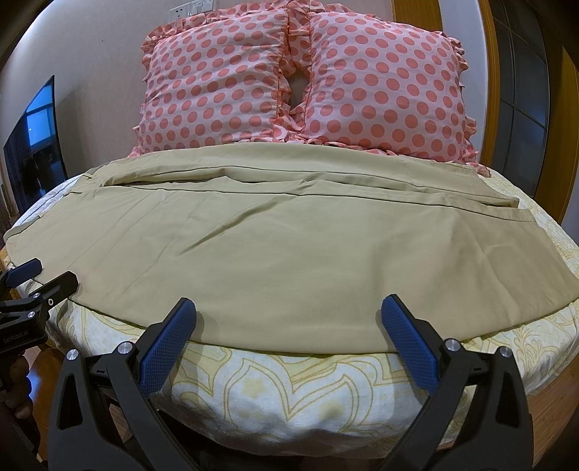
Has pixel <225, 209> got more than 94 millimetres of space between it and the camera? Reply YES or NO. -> YES
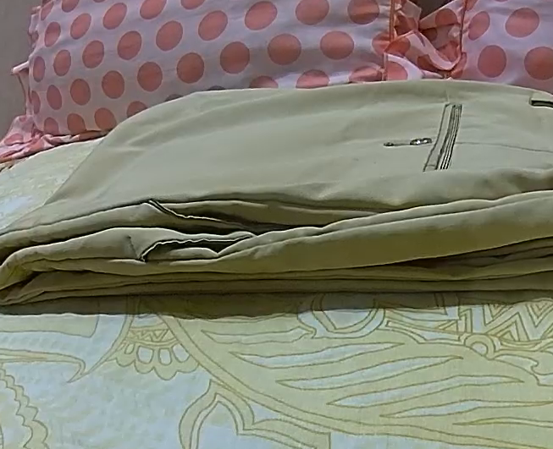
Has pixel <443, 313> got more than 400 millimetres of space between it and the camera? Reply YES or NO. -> NO
